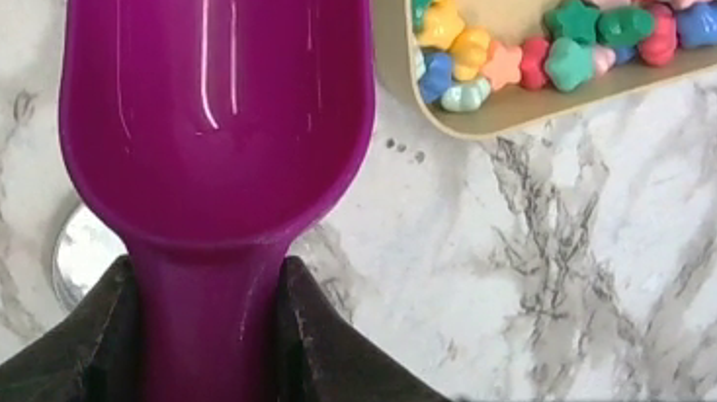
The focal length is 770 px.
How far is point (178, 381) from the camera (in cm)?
12.2
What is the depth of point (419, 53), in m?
0.32
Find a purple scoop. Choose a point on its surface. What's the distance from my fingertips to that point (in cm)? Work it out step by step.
Where the fingertips would meet: pixel (220, 271), depth ≈ 14.9 cm
Purple scoop: pixel (219, 86), depth ≈ 14.7 cm
Forward = object depth − fingertip depth = 14.7 − 14.9 = -0.2 cm
Right of the fingertips ≈ 0.0 cm
Down from the fingertips ≈ -3.6 cm
Straight-line distance = √(forward² + right² + down²) = √((-0.2)² + 0.0² + (-3.6)²) = 3.6 cm
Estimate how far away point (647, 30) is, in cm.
33.9
